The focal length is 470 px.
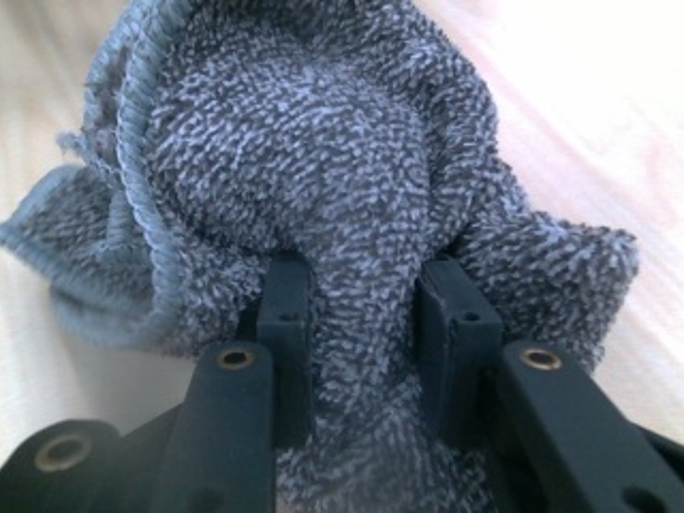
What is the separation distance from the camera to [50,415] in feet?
0.360

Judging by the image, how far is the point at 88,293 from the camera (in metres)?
0.093

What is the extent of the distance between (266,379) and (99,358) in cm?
7.8

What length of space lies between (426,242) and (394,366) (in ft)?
0.076

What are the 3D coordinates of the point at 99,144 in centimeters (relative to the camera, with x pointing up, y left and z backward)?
(2.2, 4.7, -8.6)

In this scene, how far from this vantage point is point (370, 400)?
0.082 meters

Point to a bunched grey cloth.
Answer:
[315,182]

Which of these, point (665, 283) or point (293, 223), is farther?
point (665, 283)

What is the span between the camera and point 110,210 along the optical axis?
0.092 meters

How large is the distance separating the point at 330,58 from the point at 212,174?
0.033 m

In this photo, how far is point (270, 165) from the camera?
0.080 m

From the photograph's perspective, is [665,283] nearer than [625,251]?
No

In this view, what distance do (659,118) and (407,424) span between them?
0.154m

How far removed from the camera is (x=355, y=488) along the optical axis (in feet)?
0.263

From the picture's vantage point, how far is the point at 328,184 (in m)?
0.080

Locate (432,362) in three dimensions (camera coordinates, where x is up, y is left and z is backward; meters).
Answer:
(-0.017, -0.015, -0.078)

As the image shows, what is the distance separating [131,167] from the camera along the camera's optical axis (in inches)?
3.11

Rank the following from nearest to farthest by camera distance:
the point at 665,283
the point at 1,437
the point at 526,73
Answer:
the point at 1,437 < the point at 665,283 < the point at 526,73
